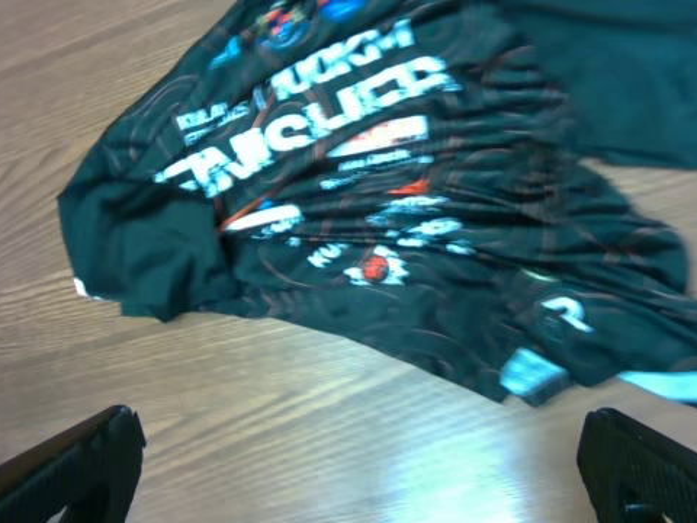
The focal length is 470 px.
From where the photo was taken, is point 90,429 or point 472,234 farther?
point 472,234

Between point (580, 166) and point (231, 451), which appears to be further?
point (231, 451)

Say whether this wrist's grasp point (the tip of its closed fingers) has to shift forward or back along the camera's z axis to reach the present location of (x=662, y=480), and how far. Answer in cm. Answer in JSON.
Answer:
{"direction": "back", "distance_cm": 2.6}

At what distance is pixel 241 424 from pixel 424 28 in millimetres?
391

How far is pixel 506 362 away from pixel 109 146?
0.405 metres

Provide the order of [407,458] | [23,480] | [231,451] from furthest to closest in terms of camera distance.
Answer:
[231,451], [407,458], [23,480]

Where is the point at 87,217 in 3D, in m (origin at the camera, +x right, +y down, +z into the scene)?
(-0.240, -0.041, 0.438)

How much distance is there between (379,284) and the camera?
39.8cm

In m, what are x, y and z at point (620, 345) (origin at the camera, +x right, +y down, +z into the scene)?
(0.214, 0.066, 0.363)

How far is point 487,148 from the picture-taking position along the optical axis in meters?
0.390

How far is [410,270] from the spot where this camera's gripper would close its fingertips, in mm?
306

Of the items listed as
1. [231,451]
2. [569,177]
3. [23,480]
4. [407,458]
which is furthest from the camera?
[231,451]

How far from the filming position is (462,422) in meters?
0.407

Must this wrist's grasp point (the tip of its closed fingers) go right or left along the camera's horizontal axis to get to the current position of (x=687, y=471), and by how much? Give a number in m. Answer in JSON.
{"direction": "right", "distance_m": 0.046}

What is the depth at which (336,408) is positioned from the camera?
426 mm

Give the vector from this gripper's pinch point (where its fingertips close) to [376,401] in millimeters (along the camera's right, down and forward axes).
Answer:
(23, 90, 324)

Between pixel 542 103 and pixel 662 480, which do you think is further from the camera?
pixel 542 103

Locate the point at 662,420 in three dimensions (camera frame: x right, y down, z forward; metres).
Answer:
(0.259, 0.131, 0.379)

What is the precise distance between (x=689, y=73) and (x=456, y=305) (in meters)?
0.260

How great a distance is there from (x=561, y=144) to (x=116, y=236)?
38.4cm

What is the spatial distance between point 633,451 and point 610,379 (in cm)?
35.2

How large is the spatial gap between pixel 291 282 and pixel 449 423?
185mm

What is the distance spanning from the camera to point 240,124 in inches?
16.59

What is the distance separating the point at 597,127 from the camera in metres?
0.379

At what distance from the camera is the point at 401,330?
1.315 feet

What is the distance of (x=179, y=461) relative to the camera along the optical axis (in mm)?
454

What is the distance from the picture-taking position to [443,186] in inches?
15.45
